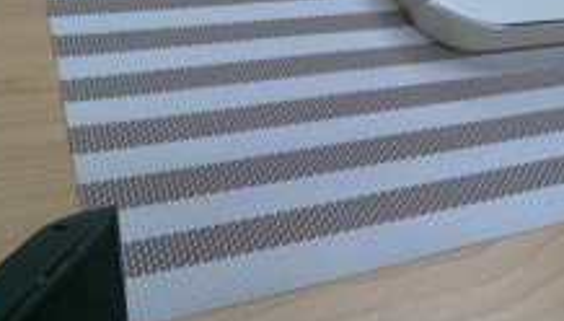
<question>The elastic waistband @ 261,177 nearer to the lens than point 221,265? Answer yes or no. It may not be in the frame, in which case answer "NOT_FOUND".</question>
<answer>NOT_FOUND</answer>
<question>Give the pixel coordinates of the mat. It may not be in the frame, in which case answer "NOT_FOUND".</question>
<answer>379,115</answer>
